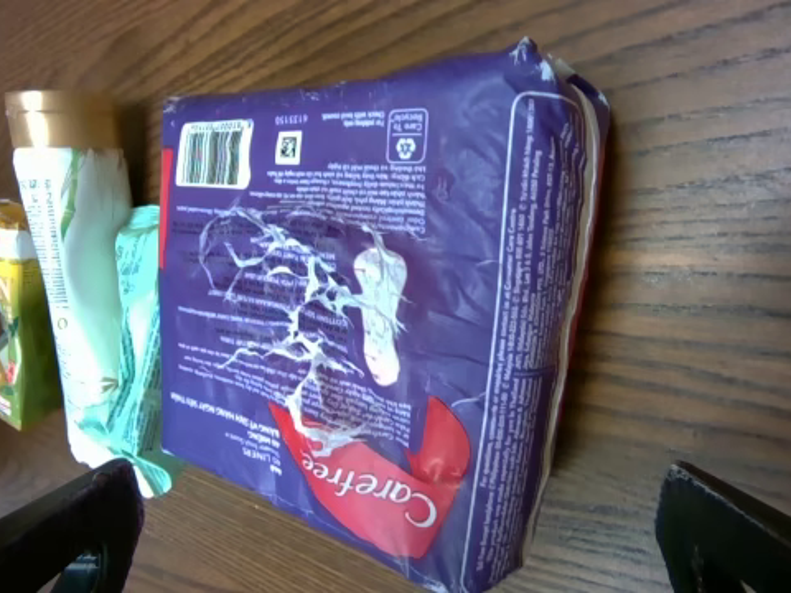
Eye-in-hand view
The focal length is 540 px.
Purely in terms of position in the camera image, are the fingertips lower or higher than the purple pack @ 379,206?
The fingertips are lower in the camera image.
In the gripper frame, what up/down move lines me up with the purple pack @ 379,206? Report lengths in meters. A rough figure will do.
The gripper's vertical error to the purple pack @ 379,206, expressed in its own frame, is 0.04 meters up.
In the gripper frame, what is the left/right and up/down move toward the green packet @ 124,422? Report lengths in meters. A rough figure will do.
It's 0.12 meters left and 0.08 meters down in the gripper's frame.
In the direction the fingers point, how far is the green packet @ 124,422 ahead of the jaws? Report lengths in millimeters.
That'd be 115 millimeters.
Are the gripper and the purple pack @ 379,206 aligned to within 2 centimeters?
no
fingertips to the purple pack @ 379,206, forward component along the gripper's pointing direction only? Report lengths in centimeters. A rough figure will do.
Something like 5 centimeters.
